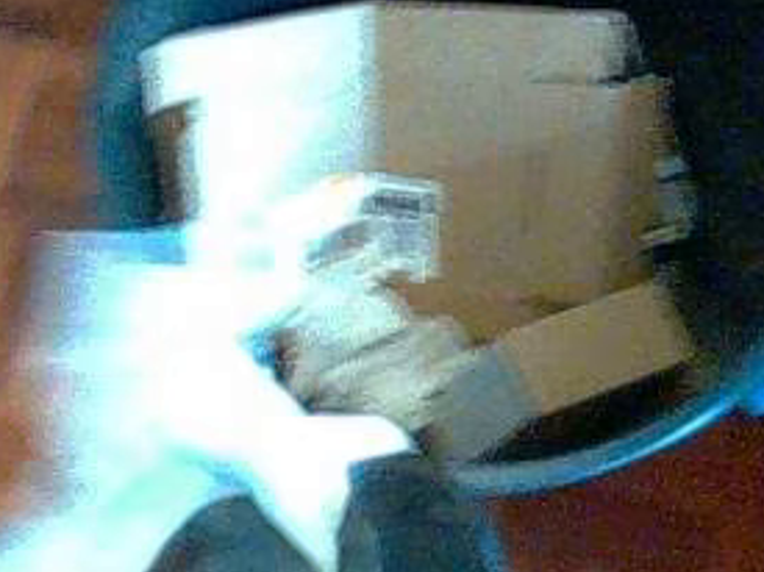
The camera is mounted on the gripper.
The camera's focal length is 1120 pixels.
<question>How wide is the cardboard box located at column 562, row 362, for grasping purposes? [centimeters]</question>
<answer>4.0 cm</answer>
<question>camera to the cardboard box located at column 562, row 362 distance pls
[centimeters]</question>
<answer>49.0 cm</answer>
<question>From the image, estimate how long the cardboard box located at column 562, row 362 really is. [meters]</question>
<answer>0.120 m</answer>
